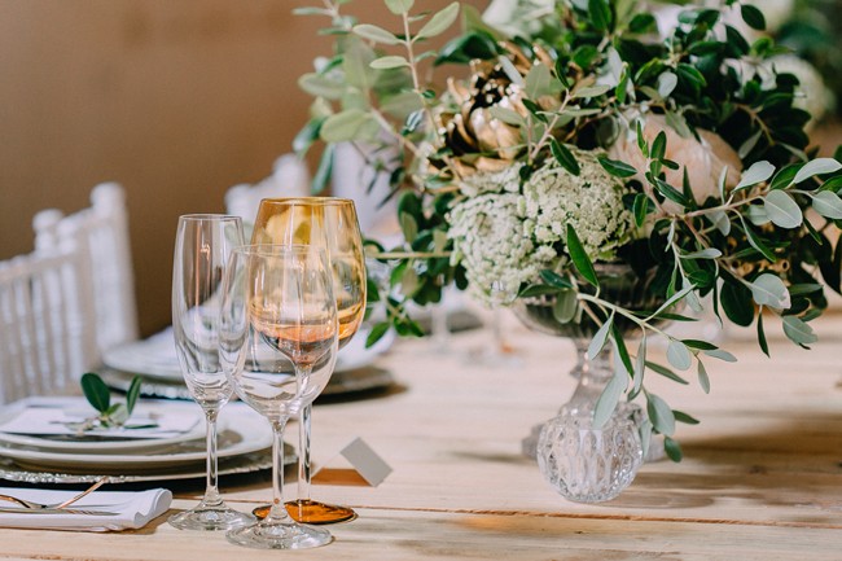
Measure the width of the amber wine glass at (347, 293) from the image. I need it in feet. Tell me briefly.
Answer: Best guess: 0.3 feet.
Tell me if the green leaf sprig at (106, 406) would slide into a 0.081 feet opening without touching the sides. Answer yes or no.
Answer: No
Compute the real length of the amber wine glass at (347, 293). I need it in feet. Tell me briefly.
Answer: 0.8 feet, roughly.
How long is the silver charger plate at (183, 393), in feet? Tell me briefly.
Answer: Roughly 0.9 feet at its longest.
